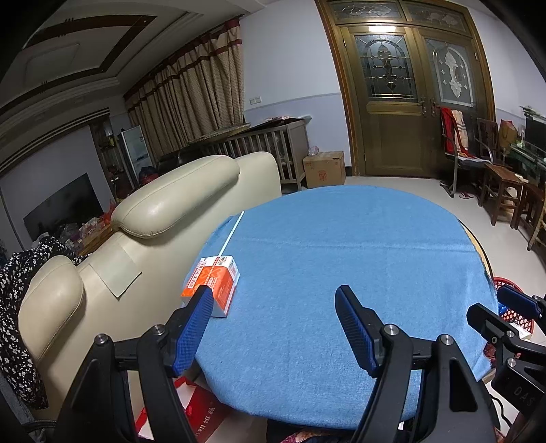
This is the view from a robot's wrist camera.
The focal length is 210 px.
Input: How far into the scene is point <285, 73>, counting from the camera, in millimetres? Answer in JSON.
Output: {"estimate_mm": 2120}
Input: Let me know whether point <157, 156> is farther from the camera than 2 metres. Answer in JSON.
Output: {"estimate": true}
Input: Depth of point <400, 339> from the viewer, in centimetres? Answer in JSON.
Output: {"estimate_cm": 6.6}
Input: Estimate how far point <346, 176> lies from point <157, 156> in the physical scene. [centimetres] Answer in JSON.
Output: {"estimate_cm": 355.3}
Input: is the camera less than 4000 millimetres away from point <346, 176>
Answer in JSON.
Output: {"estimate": true}
